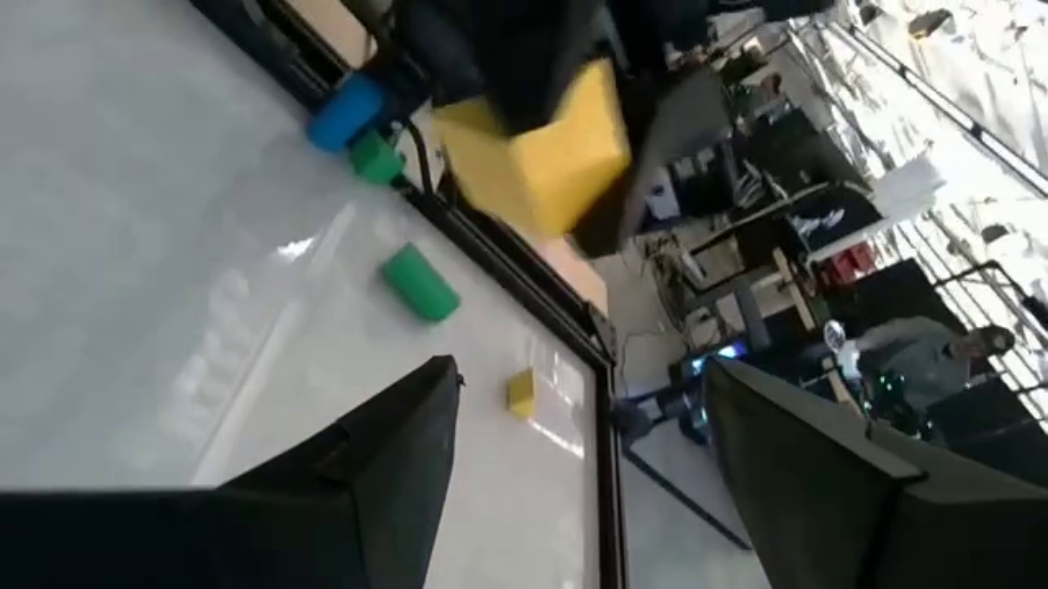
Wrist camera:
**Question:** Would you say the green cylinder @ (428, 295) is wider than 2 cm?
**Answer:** Yes

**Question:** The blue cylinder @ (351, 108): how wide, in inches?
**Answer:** Approximately 1.3 in

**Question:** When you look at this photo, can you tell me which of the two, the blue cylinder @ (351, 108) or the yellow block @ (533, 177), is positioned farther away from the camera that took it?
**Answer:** The blue cylinder

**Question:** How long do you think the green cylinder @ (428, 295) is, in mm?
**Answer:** Approximately 63 mm

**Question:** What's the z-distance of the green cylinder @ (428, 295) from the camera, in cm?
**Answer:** Approximately 41.1 cm

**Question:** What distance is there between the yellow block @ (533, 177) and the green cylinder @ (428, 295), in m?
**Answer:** Approximately 0.303 m

